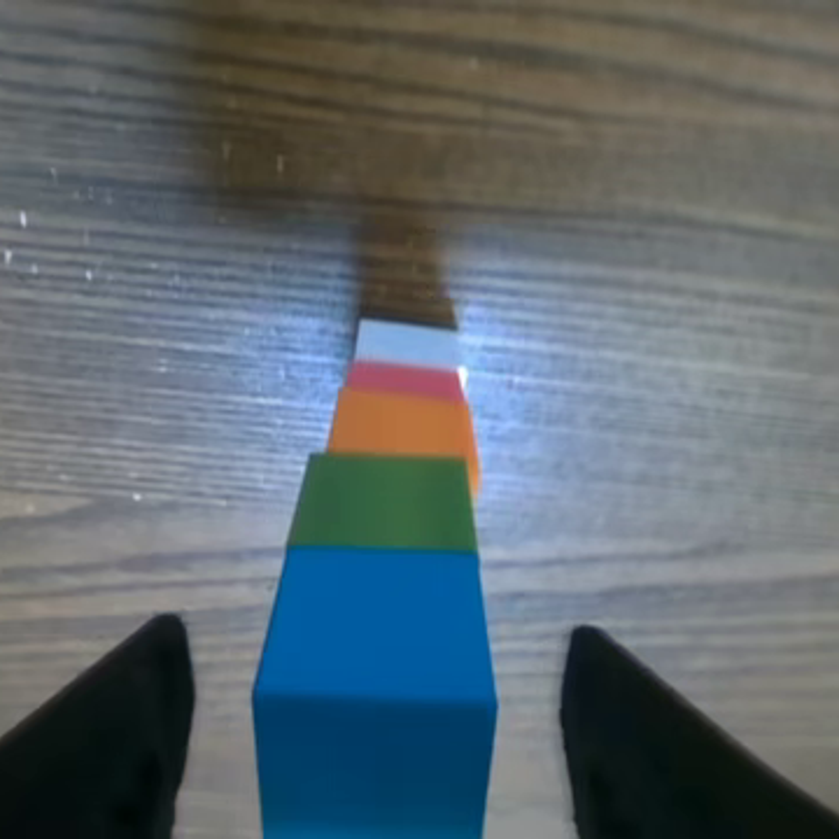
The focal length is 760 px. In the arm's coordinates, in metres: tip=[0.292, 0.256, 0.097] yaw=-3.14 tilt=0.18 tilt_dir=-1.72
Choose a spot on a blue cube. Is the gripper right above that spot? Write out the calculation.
Blue cube: at (371, 700)
Going straight down, the gripper lands at: (379, 653)
Error right in the image ≈ 0.000 m
Error up in the image ≈ 0.007 m, ignoring height (the point only appears below the landing spot because of the viewpoint)
Image right, in the arm's axes = (cos(yaw), sin(yaw)) = (cos(-3.14), sin(-3.14)) = (-1.000, -0.002)
Image up, in the arm's axes = (-sin(yaw), cos(yaw)) = (0.002, -1.000)
Move = error right × image right + error up × image up = 0.000 × (-1.000, -0.002) + 0.007 × (0.002, -1.000) = (0.000, -0.007) m
Target = tip + move = (0.292, 0.256) + (0.000, -0.007) = (0.292, 0.249) m
Length of the move = √(0.000² + (-0.007)²) = 0.007 m
Lined up (within 0.02 m)? 0.007 < 0.02, so yes
